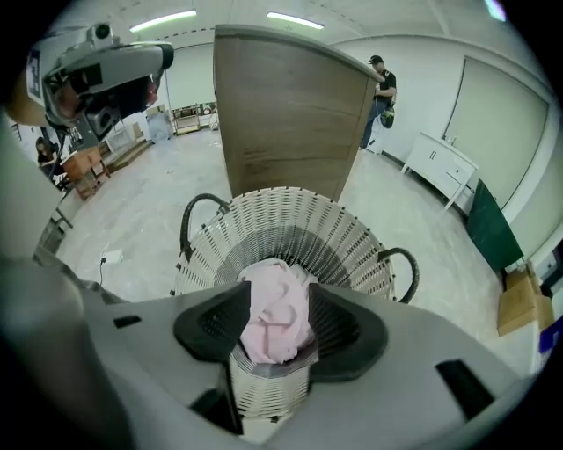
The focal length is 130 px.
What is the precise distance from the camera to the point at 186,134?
2.951 meters

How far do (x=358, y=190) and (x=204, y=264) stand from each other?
1366 mm

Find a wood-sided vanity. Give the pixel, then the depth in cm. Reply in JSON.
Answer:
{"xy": [291, 114], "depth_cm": 27.2}

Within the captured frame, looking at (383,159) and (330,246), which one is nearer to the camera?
(330,246)

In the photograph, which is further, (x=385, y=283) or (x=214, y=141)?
(x=214, y=141)

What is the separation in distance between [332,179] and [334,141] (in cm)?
15.9

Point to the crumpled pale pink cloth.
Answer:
(277, 319)

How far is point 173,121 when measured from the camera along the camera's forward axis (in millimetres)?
2707

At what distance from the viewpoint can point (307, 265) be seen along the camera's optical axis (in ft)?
1.658

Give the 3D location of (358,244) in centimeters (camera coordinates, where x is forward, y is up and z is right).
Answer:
(29.8, -6.0, 19.1)

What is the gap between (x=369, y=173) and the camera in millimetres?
1507

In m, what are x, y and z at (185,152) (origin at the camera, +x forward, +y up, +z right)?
(1.745, 1.109, -1.562)

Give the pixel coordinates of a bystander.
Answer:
(381, 92)

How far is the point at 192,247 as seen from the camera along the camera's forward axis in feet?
0.693

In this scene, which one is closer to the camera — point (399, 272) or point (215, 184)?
point (399, 272)

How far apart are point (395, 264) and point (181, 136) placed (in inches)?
187.56

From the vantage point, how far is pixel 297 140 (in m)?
0.329

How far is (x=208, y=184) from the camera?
3.553 feet

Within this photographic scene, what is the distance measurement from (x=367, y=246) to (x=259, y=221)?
0.984 ft

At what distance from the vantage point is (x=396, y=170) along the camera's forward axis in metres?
1.779
